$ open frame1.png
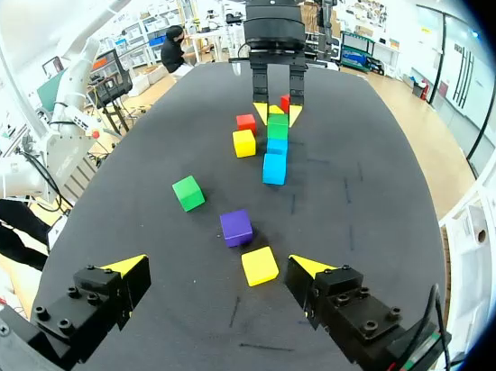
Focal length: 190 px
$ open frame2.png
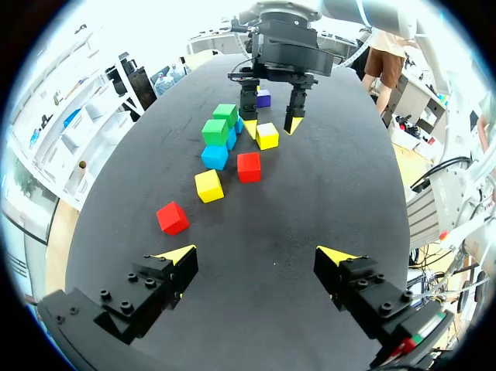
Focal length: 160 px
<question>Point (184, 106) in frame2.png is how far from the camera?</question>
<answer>0.361 m</answer>
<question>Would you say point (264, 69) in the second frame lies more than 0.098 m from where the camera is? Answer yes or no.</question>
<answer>yes</answer>
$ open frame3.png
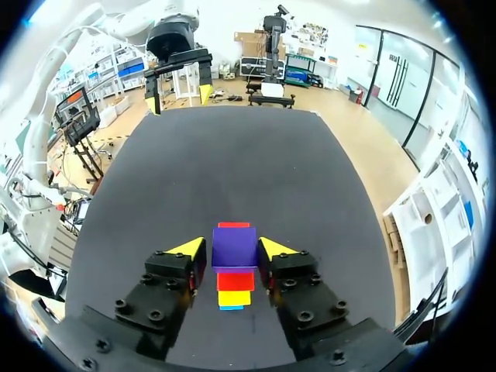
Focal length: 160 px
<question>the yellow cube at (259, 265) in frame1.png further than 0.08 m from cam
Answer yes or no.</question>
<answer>yes</answer>
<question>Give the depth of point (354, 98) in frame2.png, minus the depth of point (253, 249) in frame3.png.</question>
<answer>0.260 m</answer>
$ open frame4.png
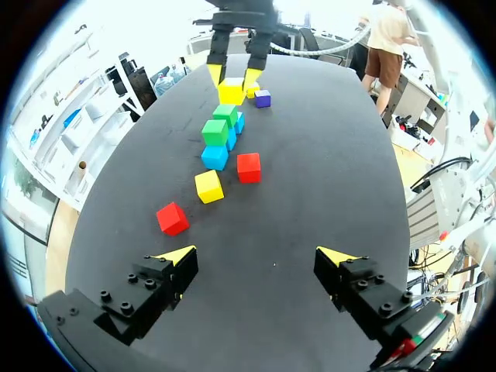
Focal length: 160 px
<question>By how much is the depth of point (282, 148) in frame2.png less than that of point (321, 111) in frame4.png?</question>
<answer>0.052 m</answer>
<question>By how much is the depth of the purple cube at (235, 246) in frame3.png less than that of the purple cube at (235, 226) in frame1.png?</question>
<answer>0.101 m</answer>
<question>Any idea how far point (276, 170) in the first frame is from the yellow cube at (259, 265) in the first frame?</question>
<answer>0.126 m</answer>
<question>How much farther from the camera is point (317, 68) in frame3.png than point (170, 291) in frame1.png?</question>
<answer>2.955 m</answer>
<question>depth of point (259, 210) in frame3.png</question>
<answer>0.288 m</answer>
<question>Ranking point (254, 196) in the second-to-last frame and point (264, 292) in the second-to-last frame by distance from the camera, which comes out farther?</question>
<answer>point (254, 196) in the second-to-last frame</answer>
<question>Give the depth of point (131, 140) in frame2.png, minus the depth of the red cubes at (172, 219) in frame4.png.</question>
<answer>0.133 m</answer>
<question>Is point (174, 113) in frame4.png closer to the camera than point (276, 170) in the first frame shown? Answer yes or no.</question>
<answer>no</answer>
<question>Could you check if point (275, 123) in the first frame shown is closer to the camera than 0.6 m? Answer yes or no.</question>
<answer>yes</answer>
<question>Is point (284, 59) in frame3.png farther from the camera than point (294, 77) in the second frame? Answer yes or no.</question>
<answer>yes</answer>
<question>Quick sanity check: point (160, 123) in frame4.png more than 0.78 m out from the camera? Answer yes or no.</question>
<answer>no</answer>
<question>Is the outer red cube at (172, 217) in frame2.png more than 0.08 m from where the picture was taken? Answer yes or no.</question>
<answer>yes</answer>
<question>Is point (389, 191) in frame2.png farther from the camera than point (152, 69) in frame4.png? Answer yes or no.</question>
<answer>no</answer>
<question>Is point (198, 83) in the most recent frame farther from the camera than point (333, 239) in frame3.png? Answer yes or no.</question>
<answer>yes</answer>
